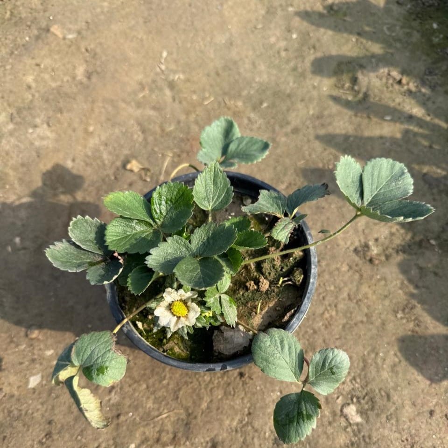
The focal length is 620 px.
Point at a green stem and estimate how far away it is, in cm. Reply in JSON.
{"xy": [304, 247], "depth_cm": 43.4}
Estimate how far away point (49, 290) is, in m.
0.579
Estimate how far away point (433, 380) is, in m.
0.550
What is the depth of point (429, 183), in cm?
63.6
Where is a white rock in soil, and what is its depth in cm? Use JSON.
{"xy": [231, 339], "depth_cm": 46.2}
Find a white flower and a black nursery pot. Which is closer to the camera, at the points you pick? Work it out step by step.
White flower: pixel (177, 309), depth ≈ 41.0 cm
Black nursery pot: pixel (238, 361), depth ≈ 45.3 cm
Comparison: 41.0 < 45.3
Closer to the camera: white flower
